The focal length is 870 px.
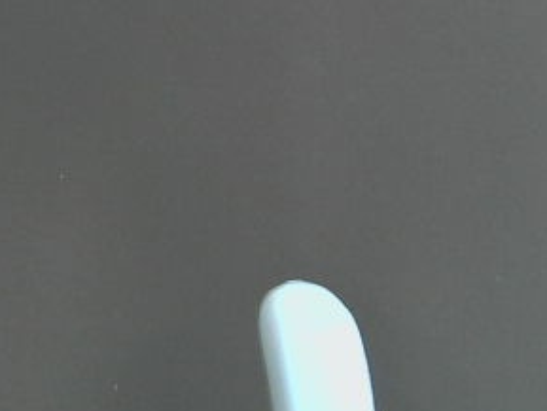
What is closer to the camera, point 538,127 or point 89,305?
point 538,127

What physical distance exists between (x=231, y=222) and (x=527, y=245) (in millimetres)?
98

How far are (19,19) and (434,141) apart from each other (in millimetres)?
157

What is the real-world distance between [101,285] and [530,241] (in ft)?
0.481

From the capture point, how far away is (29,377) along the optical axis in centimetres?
31.6

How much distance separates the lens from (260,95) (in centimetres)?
30.2

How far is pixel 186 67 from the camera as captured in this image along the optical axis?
306 millimetres

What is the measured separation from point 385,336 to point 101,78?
133 millimetres

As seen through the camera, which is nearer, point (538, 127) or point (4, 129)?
point (538, 127)

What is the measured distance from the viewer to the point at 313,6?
29.9 centimetres

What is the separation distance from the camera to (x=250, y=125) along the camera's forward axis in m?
0.303

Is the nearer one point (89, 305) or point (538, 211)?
point (538, 211)

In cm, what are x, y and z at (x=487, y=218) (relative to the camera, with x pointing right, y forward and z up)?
(7.0, 29.0, -0.4)

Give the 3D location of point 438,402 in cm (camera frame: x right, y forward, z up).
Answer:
(5.3, 29.3, -6.3)

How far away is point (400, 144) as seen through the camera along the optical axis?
295mm

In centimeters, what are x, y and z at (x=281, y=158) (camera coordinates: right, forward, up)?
(0.3, 30.1, 1.6)

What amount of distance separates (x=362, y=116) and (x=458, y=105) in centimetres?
3.2

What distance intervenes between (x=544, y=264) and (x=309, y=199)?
79 millimetres

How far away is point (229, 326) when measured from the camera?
0.304m

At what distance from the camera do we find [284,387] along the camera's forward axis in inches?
5.94

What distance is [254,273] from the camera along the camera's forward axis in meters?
0.303
